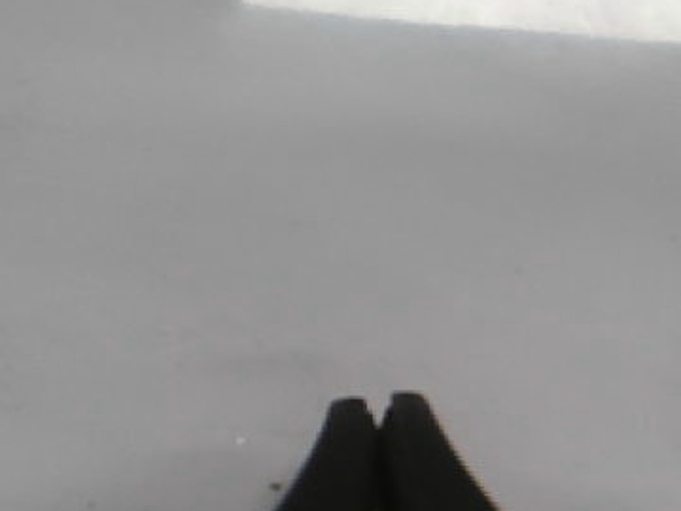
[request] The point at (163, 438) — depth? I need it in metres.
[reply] ~0.16 m
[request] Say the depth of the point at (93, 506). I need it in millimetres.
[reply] ~156 mm
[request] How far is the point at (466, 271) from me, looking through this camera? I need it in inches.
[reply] ~6 in
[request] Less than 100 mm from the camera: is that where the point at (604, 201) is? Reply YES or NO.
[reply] NO
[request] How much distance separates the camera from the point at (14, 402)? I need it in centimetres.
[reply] ~16 cm
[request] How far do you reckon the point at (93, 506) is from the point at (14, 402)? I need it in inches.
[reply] ~1 in
